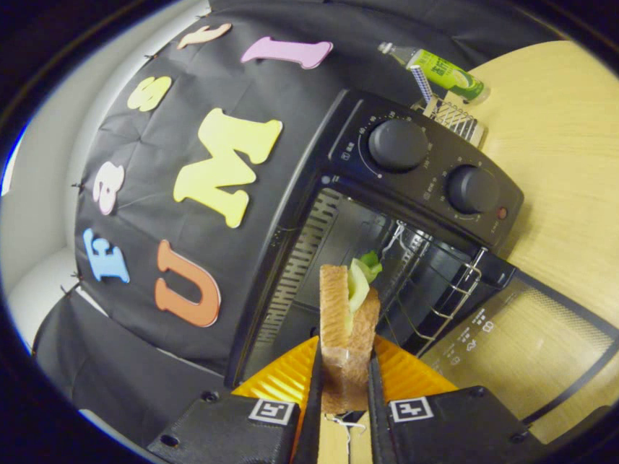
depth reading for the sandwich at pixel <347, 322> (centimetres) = 11.2
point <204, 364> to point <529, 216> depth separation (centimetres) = 59.6
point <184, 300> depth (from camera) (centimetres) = 72.3
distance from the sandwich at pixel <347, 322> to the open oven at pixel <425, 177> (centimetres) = 11.0
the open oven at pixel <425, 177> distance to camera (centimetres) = 13.0
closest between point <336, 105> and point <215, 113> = point <336, 105>
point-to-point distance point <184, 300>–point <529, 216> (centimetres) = 93.2
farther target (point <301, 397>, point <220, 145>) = point <220, 145>
